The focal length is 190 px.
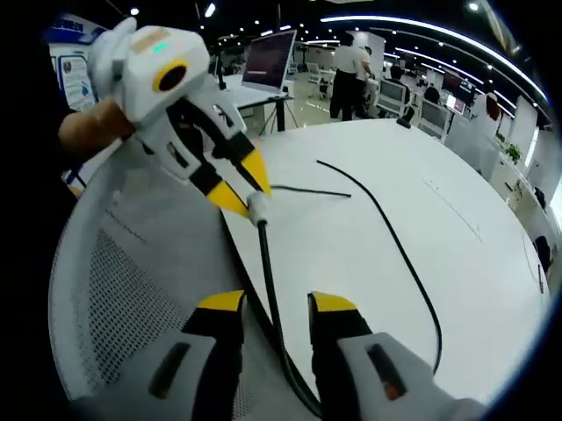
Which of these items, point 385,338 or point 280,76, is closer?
point 385,338

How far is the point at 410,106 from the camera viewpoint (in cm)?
209.4

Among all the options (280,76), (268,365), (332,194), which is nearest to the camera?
(268,365)

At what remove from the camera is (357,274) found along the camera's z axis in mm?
276

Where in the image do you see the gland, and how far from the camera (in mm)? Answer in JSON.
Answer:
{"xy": [255, 207], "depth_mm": 156}

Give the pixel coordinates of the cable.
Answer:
[266,263]

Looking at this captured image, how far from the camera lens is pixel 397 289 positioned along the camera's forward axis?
0.247 m

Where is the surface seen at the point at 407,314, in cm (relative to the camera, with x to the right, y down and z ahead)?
(20.3, 16.5, 21.4)

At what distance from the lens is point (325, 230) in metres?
0.340

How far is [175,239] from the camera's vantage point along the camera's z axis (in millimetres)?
327

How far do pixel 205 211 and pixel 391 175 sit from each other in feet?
1.637

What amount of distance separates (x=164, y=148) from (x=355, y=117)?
3.404 m

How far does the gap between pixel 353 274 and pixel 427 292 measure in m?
0.156

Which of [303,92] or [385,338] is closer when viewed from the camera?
[385,338]

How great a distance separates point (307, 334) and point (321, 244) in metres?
0.158

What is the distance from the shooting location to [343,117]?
105.94 inches

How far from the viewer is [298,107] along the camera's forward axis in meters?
3.317

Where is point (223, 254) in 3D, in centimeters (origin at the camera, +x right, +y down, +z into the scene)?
(-10.2, 7.5, 31.1)

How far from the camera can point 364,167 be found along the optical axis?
483mm
